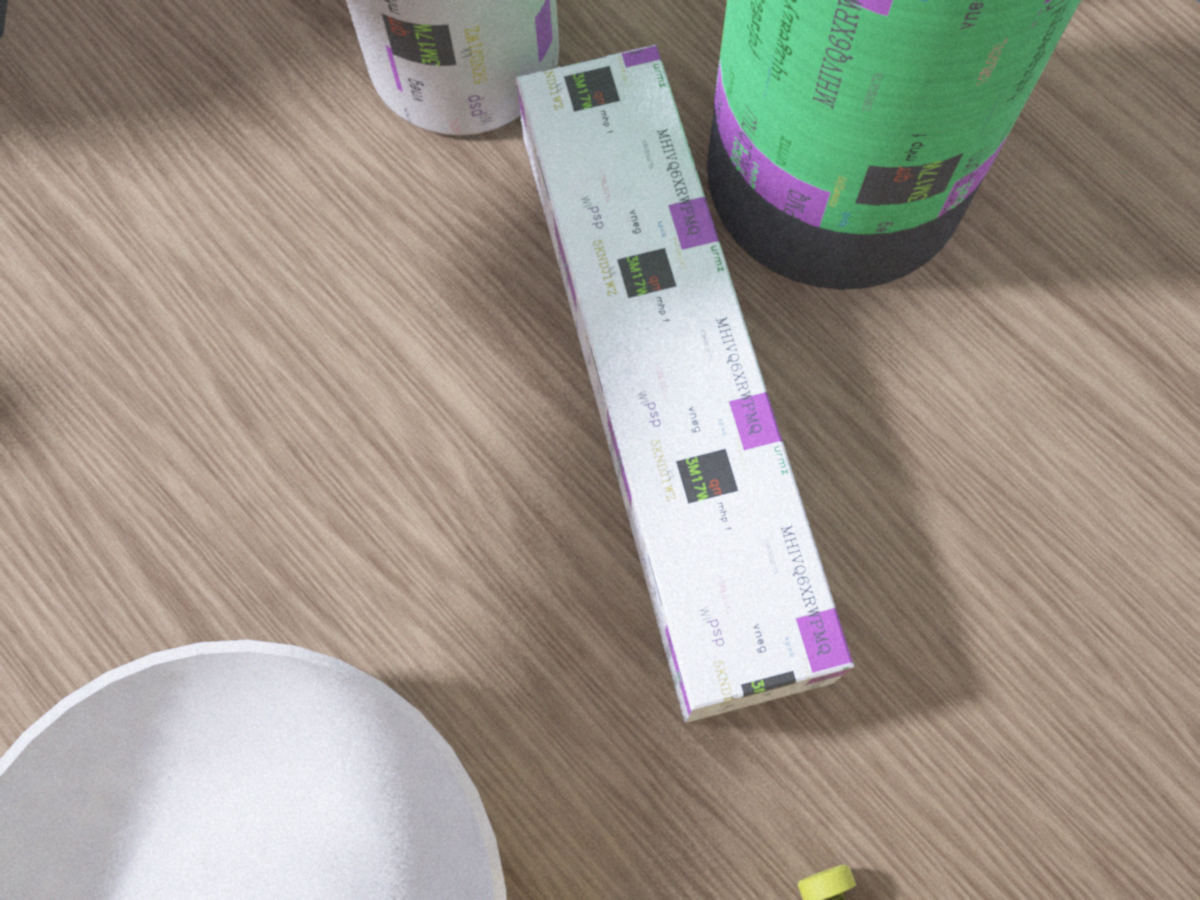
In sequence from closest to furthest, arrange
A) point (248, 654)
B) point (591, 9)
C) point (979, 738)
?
point (248, 654) → point (979, 738) → point (591, 9)

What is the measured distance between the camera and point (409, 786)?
36.4 centimetres

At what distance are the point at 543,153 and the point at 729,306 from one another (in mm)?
75

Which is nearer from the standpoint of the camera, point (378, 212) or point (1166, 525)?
point (1166, 525)

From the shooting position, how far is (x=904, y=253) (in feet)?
1.33

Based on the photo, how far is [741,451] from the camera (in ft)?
1.21

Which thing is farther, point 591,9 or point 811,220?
point 591,9

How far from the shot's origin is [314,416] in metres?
0.41

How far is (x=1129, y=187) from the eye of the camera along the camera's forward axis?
43.4 cm

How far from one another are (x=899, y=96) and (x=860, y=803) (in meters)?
0.20

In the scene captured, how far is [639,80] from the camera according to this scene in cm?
40.5

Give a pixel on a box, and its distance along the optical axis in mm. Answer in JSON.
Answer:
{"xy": [679, 389], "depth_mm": 374}

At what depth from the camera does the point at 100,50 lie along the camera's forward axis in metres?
0.46

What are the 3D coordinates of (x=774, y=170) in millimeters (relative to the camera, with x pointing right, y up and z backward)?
(50, 80, -372)

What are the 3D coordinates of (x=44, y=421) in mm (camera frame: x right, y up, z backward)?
(-177, 9, -414)

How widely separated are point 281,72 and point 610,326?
16.4 cm

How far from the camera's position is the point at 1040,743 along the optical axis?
38.1cm
